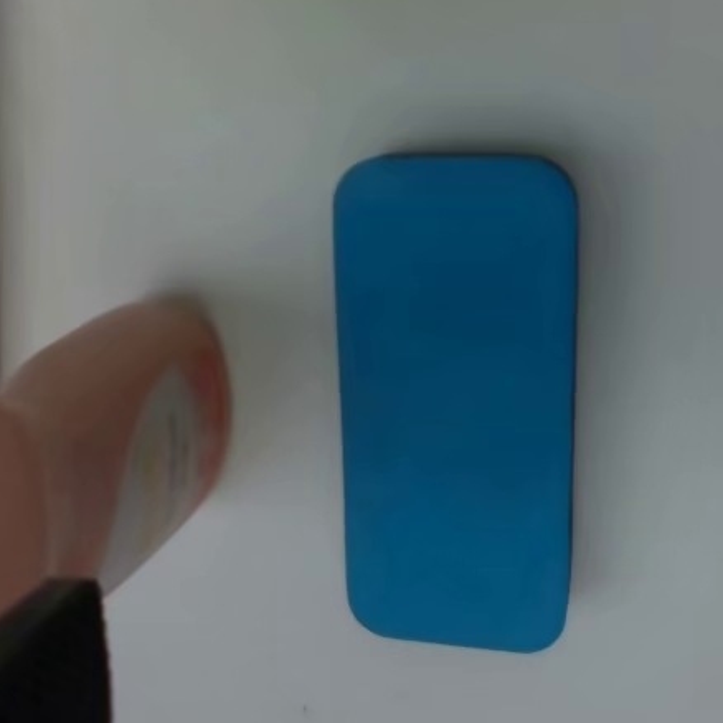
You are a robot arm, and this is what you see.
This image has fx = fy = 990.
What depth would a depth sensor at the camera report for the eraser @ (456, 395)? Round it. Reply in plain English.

Around 21 cm.

